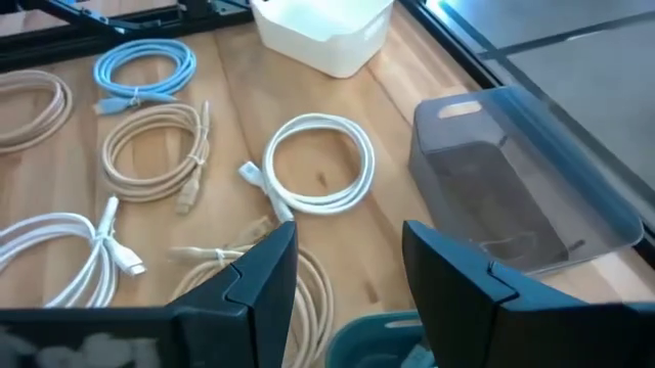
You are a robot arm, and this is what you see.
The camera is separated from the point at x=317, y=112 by 46.7 centimetres.
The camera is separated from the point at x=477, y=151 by 42.5 centimetres.
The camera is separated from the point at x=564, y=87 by 176.3 centimetres.
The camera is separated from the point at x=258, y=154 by 42.6 centimetres.
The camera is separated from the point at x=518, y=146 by 42.9 centimetres.
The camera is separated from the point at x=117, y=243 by 34.1 centimetres.
